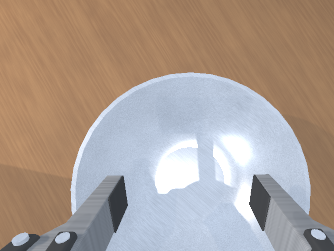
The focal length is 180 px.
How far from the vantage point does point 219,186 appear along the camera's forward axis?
163mm

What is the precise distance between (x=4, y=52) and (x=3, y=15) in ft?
0.132

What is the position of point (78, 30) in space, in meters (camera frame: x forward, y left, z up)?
(0.218, 0.088, 0.093)

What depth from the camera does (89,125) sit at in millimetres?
193

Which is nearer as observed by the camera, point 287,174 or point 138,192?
point 287,174

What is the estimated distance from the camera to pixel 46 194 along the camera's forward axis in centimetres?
18.1

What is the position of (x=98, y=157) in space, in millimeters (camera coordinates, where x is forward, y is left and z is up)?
(142, 50, -26)

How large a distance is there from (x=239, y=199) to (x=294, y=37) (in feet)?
0.584

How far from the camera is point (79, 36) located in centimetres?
21.6

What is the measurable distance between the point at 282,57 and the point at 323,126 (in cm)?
8.2

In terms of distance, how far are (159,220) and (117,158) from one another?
0.220ft

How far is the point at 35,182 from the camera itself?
18.4 centimetres

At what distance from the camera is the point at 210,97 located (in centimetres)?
14.9

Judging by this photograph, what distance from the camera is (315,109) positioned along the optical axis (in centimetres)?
17.5

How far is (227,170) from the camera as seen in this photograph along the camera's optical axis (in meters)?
0.165

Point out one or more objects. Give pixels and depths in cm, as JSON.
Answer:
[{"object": "bowl", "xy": [190, 191], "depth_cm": 16.4}]
